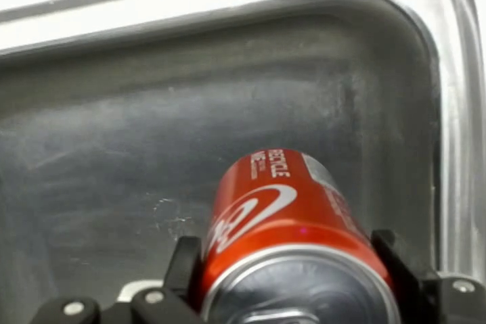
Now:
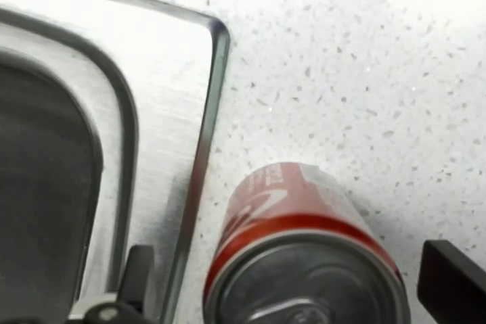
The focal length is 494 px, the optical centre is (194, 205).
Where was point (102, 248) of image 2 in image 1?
[459, 135]
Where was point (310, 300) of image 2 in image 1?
moved
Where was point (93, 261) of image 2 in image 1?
[451, 151]
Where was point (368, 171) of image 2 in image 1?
out of view
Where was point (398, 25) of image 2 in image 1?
out of view
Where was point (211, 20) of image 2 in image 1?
out of view
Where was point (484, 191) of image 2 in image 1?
out of view
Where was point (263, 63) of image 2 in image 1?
out of view
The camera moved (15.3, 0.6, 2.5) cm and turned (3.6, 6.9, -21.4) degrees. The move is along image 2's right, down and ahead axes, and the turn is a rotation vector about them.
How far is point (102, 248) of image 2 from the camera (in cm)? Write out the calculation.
Match in image 1: (459, 135)
Lens distortion: small
With the camera's turn undone = (459, 135) rotated by (-3.6, -6.9, 21.4) degrees = (389, 254)
Disparity in x = 389 - 102 = 287 px
Pixels from centre = 389 - 194 = 195 px
Depth = (focal length * move right - pixels from centre * move ahead) / disparity = (494 * 15.3 - 195 * 2.5) / 287 = (7558.2 - 487.5) / 287 = 7070.7 / 287 = 24.6 cm
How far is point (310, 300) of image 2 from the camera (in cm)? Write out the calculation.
Match in image 1: it moved, so can't triangulate
Estimated depth ~ 13.5 cm
